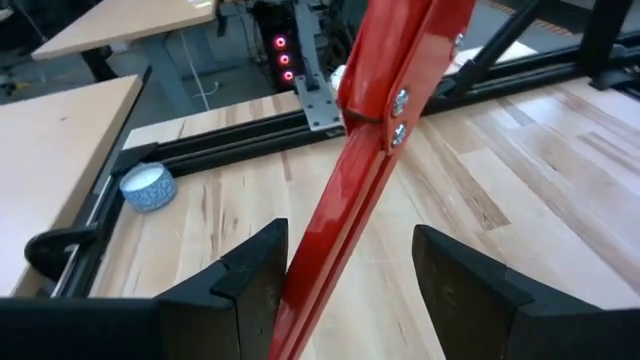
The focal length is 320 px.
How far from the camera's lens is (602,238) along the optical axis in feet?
0.999

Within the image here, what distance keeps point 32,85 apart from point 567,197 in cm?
393.5

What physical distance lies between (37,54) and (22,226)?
1.523 metres

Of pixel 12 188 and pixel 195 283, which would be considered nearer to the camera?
pixel 195 283

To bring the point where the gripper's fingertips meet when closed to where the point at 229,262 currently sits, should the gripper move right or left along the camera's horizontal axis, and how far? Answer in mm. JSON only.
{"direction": "left", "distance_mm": 32}

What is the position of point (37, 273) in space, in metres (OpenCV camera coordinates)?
(-0.338, 0.107, 0.380)

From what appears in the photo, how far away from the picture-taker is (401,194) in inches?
15.32

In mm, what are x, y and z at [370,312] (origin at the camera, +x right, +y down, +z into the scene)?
(43, 116, 289)

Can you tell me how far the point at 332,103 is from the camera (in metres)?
0.513

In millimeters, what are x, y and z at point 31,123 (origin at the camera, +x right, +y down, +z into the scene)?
(-629, -129, 692)

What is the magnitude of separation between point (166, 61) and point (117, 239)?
1.727m

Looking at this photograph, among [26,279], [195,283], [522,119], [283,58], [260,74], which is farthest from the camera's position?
[260,74]

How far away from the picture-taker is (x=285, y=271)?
99 mm

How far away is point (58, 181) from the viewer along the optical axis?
19.95 inches

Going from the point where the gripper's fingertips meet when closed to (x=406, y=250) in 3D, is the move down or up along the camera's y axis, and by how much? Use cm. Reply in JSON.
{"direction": "down", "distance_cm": 5.0}

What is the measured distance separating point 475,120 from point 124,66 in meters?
3.351

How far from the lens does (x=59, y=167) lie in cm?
53.7

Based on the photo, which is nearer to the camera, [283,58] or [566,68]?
[566,68]

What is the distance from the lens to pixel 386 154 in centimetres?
9.5

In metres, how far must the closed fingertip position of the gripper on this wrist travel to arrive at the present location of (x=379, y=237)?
0.247

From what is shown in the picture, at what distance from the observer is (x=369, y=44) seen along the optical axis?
0.085 meters

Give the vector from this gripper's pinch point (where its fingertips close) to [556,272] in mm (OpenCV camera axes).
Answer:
(200, 61, 178)

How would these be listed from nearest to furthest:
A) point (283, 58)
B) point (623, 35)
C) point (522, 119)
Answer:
point (522, 119), point (623, 35), point (283, 58)

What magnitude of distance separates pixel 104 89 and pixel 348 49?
68.5cm

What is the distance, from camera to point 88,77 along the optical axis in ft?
9.141

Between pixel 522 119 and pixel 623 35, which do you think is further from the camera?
pixel 623 35

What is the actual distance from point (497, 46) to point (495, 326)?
468 millimetres
